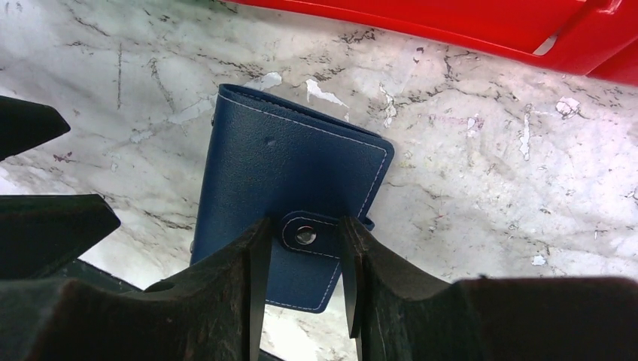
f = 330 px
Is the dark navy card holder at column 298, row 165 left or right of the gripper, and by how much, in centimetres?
left: 0.3 centimeters
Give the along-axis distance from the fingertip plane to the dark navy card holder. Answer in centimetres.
1.2 centimeters
